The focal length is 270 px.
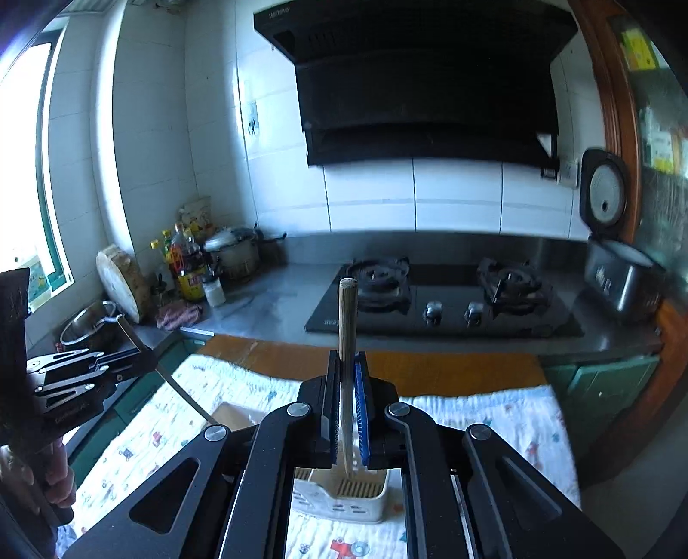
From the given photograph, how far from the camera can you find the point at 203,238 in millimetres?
1022

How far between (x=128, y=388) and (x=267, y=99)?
3.655ft

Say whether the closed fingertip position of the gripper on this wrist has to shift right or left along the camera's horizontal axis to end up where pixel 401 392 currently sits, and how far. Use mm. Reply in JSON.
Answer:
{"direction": "right", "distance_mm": 102}

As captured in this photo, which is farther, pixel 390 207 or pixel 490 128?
pixel 390 207

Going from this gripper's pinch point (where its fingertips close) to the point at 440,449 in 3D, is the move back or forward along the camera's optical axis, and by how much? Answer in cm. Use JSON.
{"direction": "back", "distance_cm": 7.4}

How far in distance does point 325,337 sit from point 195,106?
120.6 cm

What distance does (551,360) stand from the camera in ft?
1.471

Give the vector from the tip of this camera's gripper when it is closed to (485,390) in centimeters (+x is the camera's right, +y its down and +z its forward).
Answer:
(25.2, 13.7, 26.8)

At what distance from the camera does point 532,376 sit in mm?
398

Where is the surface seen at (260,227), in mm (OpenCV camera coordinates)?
(-357, -286, 1093)

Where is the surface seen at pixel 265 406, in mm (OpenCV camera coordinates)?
(-138, 202, 428)

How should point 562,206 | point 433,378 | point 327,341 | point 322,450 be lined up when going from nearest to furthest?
point 322,450 < point 433,378 < point 327,341 < point 562,206

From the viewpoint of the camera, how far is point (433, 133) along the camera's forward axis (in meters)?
0.705

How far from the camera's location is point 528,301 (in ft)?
2.020

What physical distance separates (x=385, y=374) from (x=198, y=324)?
1.940ft

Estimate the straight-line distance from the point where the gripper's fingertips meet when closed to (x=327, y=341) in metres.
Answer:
0.488

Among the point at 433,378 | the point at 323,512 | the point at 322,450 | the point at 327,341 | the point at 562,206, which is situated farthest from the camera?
the point at 562,206

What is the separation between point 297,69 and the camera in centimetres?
65.3

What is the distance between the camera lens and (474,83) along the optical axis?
55.0cm

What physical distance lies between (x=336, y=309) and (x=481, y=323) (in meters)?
0.387

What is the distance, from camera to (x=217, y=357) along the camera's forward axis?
1.859ft

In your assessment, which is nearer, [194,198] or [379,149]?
[379,149]

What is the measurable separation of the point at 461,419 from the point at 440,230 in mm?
724

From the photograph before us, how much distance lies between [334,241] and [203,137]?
801mm

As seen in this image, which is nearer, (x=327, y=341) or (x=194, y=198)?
(x=327, y=341)

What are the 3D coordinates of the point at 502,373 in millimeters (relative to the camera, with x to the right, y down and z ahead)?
(306, 154, 427)

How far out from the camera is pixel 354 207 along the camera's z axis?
37.70 inches
